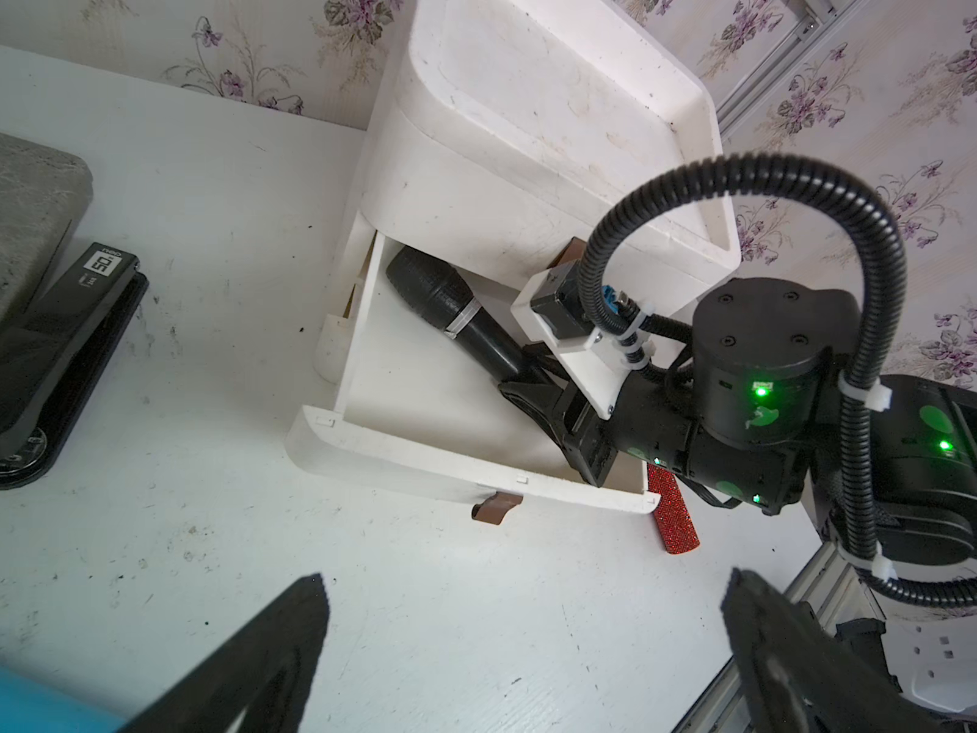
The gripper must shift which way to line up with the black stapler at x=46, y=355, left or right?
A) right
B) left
B) left

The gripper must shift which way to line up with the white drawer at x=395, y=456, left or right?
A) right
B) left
B) left

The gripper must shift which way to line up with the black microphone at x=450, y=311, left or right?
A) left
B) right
A) left

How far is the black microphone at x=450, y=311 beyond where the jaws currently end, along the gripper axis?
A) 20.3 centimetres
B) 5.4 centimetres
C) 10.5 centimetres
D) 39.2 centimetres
A) 20.3 centimetres

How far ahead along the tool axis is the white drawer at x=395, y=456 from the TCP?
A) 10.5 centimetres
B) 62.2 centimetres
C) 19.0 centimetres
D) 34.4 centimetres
A) 10.5 centimetres

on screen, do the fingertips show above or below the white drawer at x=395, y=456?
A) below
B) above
A) below

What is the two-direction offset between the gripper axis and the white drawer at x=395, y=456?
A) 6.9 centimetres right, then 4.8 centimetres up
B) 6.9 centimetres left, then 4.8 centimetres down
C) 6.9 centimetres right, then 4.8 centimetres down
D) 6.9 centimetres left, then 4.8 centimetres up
B) 6.9 centimetres left, then 4.8 centimetres down

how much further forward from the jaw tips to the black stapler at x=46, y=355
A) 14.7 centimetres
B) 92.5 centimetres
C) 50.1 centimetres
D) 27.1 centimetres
A) 14.7 centimetres

